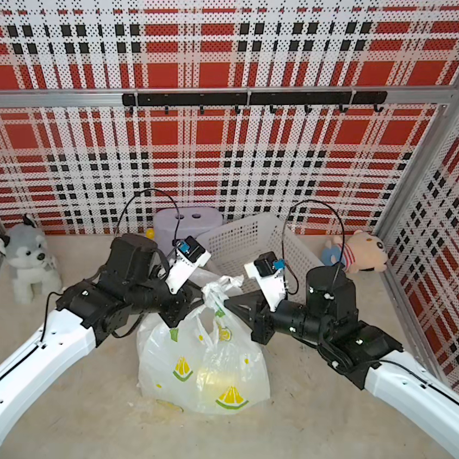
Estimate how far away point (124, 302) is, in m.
0.58
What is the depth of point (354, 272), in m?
1.09
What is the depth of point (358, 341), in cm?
56.6
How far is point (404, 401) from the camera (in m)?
0.51
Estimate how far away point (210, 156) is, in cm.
107.4
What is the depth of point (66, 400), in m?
0.92
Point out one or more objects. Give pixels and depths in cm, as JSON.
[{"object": "grey husky plush toy", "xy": [35, 270], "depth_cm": 101.4}]
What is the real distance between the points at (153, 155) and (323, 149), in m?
0.45
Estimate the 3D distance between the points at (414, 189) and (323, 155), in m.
0.27
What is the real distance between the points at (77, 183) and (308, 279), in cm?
77.2
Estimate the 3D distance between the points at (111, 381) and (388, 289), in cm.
80.9
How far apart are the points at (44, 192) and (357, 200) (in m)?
0.92
